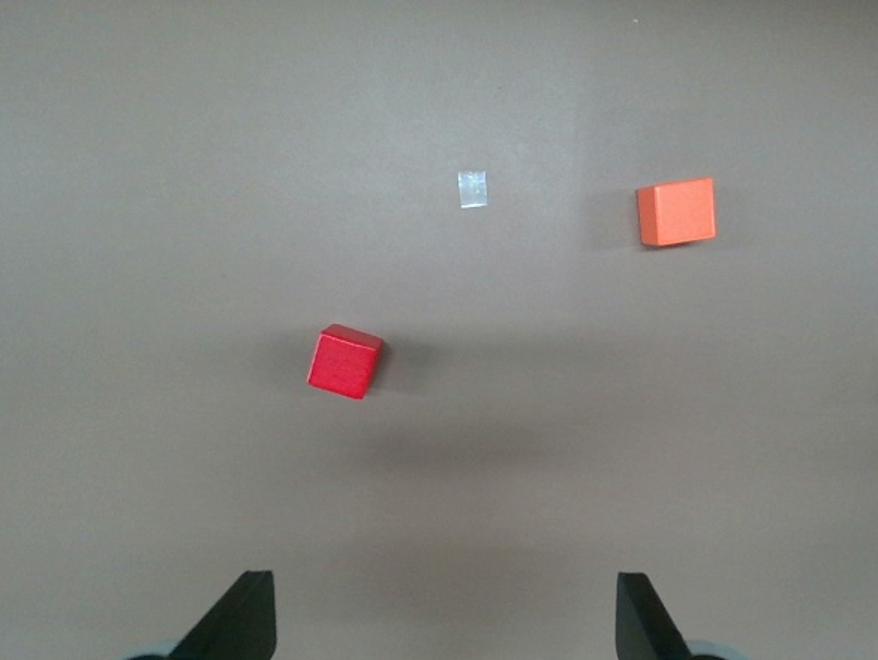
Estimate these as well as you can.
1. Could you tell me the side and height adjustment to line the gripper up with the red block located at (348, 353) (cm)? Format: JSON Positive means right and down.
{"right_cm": -10.6, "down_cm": -4.4}
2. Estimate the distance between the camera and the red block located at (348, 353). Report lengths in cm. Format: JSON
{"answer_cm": 49.5}
